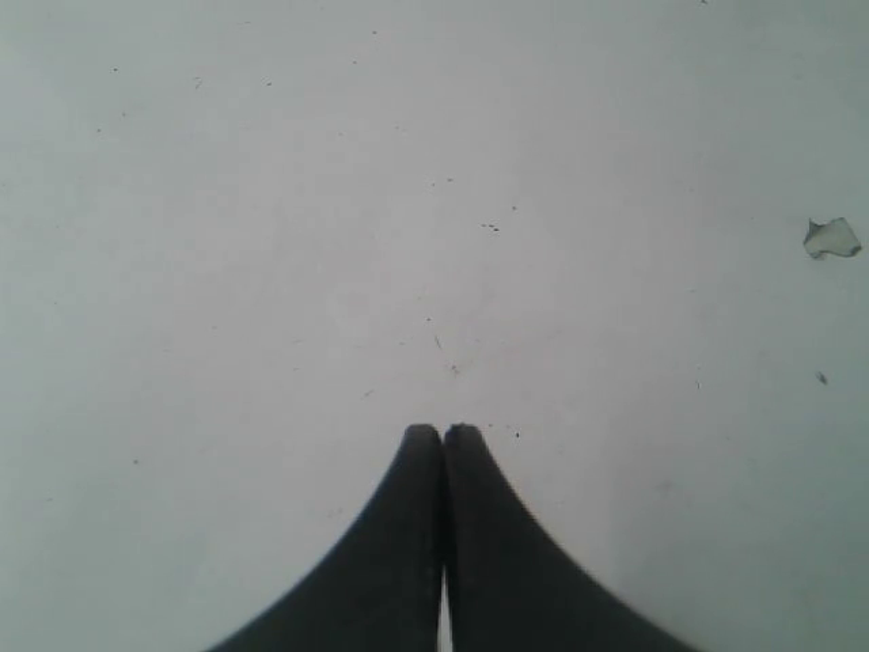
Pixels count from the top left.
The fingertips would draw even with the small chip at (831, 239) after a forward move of 167 mm.
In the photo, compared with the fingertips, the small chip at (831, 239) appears higher.
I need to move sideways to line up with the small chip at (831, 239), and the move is 162 mm to the right.
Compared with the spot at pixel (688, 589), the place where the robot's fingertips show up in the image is higher.
